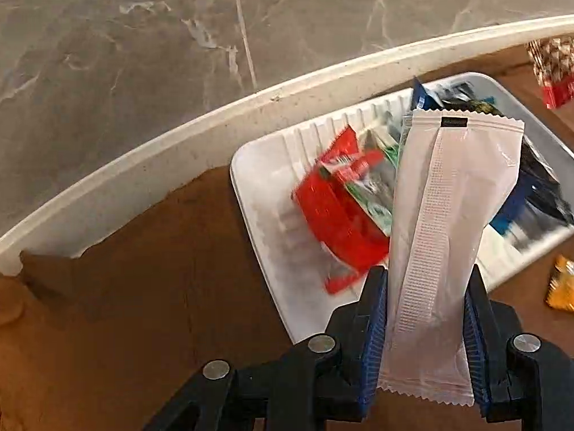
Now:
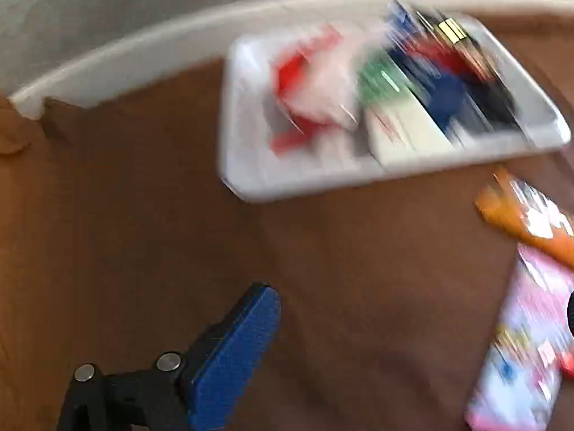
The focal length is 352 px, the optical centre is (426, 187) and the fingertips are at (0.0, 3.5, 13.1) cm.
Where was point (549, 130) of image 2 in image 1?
out of view
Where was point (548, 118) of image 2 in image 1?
out of view
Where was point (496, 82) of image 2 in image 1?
[534, 163]
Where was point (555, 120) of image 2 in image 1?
out of view
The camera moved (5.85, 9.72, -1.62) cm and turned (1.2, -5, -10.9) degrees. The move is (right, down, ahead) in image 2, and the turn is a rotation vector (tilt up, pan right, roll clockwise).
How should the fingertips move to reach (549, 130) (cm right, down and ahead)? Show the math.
Match in image 1: out of view, so can't triangulate
Depth by eye ≈ 30.9 cm
Right of the camera ≈ 11.4 cm
Down from the camera ≈ -5.3 cm
Offset = (right, down, depth) - fingertips = (11.4, -5.3, 30.9) - (0.0, 3.5, 13.1) = (11.4, -8.8, 17.8) cm
Between the fingers? no
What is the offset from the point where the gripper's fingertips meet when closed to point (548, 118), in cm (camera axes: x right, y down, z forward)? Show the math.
Match in image 1: out of view, so can't triangulate
Depth by eye ≈ 31.1 cm
Right of the camera ≈ 11.5 cm
Down from the camera ≈ -6.5 cm
Offset = (right, down, depth) - fingertips = (11.5, -6.5, 31.1) - (0.0, 3.5, 13.1) = (11.5, -10.0, 18.0) cm
Between the fingers? no
